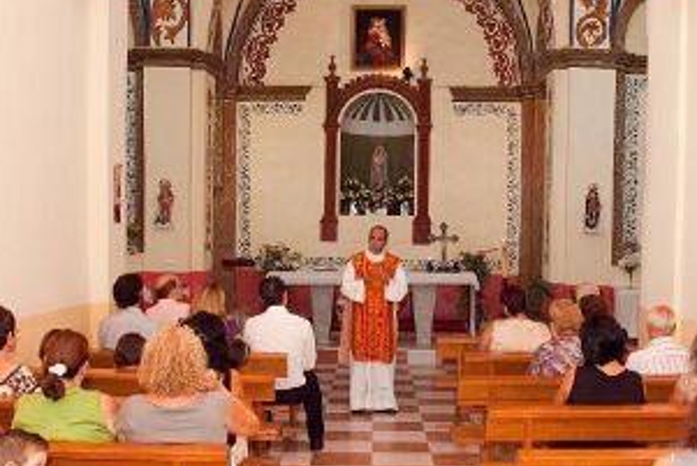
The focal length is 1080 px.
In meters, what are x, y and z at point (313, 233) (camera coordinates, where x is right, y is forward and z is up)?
(-0.48, 15.02, -0.01)

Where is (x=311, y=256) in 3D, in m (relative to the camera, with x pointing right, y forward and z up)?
(-0.51, 14.92, -0.33)

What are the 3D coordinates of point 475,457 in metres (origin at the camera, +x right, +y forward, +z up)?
(0.85, 7.11, -1.50)

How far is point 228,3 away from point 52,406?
10.8m

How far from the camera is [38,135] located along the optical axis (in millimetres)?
6648

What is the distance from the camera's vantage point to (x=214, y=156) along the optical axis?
14112 mm

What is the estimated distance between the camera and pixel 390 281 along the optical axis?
8.95 metres

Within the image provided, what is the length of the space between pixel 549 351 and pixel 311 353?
187cm

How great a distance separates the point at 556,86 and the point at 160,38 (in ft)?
15.5

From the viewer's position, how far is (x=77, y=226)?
7.43 m

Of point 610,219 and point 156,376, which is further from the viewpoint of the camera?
point 610,219

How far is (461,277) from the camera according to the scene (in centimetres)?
1235

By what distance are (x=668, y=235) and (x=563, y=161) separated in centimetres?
572

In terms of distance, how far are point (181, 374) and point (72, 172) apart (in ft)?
11.8

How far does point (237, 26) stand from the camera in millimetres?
14522

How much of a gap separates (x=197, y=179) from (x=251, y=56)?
8.71ft

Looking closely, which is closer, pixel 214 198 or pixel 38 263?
pixel 38 263

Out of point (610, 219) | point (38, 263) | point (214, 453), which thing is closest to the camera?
point (214, 453)

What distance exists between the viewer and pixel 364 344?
28.8 feet

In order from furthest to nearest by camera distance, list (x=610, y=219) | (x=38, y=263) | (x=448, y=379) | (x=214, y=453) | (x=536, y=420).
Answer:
(x=610, y=219) → (x=448, y=379) → (x=38, y=263) → (x=536, y=420) → (x=214, y=453)

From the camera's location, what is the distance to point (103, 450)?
367 cm

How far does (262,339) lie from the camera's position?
714 cm
